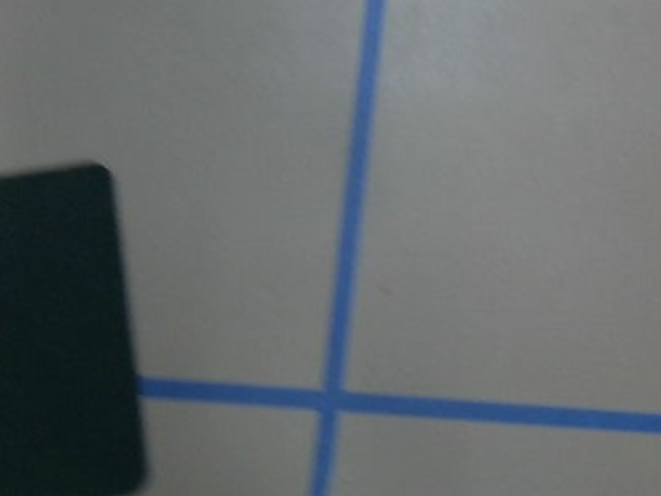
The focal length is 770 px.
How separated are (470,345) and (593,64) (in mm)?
155

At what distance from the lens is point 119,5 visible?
37.2 cm

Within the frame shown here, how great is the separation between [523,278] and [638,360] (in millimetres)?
71

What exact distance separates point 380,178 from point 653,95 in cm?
14.6

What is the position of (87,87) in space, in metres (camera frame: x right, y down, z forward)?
(-0.114, -0.075, 0.367)

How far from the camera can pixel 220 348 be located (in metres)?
0.360

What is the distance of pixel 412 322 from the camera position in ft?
1.203

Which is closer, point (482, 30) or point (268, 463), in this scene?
point (268, 463)

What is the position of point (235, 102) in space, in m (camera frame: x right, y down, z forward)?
(-0.045, -0.070, 0.371)

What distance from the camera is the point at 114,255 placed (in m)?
0.360

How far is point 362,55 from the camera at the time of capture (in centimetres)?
37.8

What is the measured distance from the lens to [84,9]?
37.0 centimetres

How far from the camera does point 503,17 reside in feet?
1.261

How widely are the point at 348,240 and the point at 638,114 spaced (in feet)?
0.526

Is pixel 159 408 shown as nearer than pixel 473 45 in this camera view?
Yes

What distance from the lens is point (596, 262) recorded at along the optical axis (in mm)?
376

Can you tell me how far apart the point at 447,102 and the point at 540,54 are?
0.178 feet

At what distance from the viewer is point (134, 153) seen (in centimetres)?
36.6

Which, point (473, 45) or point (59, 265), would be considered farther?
point (473, 45)

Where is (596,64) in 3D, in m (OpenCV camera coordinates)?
(0.134, -0.093, 0.386)

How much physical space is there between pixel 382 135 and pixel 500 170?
0.199ft
